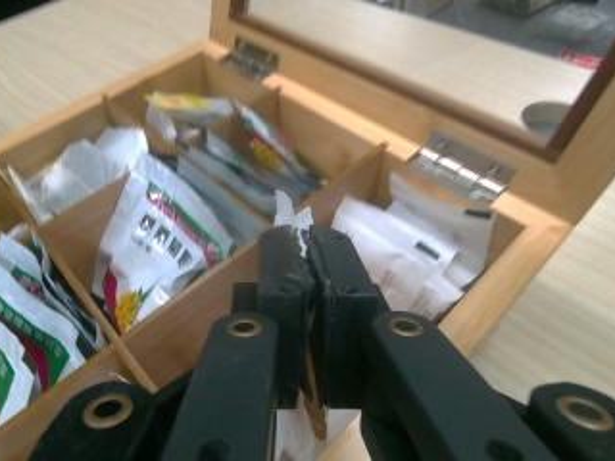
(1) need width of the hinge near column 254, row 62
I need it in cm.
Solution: 1.7 cm
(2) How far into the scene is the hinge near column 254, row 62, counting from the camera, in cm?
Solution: 24.4 cm
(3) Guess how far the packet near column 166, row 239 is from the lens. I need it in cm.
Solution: 18.2 cm
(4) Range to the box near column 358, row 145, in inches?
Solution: 7.9 in
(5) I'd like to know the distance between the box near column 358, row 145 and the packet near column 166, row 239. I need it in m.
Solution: 0.100 m
